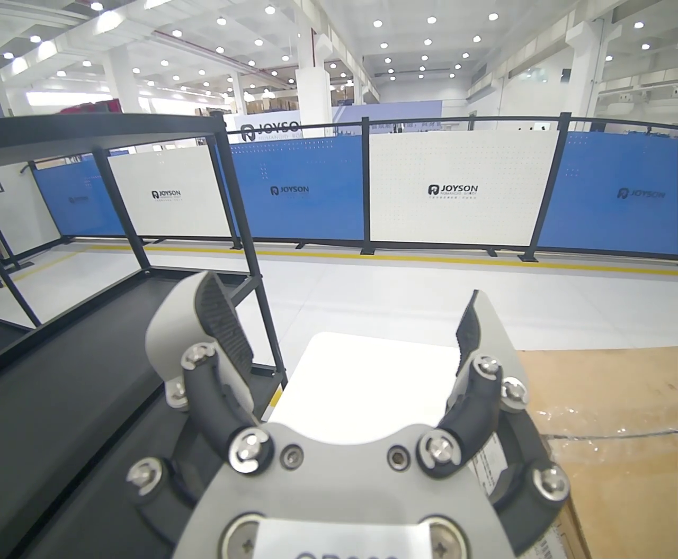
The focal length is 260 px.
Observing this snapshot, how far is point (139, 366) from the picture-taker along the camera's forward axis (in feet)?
1.287

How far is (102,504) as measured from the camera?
49.6cm

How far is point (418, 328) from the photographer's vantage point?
159.2cm

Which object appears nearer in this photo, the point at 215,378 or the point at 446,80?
the point at 215,378

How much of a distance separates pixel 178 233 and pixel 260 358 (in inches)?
90.33

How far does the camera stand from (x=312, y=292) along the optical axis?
1996 millimetres

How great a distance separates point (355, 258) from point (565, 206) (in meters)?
1.861

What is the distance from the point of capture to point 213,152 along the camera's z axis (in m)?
2.345

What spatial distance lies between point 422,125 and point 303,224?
144.1 centimetres

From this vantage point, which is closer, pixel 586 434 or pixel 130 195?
pixel 586 434

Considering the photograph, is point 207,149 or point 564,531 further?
point 207,149

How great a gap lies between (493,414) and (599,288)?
2648 millimetres

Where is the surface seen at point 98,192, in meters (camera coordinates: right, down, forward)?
(-2.867, -1.022, 2.774)

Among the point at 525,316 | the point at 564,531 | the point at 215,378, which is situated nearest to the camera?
the point at 215,378

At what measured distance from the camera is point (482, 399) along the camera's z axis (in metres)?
0.074

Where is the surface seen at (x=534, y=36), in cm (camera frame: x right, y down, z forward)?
(346.0, -443.3, 406.2)

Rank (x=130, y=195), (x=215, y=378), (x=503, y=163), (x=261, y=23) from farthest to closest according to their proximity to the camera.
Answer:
(x=261, y=23)
(x=130, y=195)
(x=503, y=163)
(x=215, y=378)

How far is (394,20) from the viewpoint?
4098 mm

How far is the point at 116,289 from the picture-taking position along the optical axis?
615mm

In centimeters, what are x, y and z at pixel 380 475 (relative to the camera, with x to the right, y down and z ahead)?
(0.8, 4.2, 5.2)

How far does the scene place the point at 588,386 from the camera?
24.9 cm

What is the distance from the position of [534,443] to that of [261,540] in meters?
0.077

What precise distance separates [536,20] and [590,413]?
6.477 m
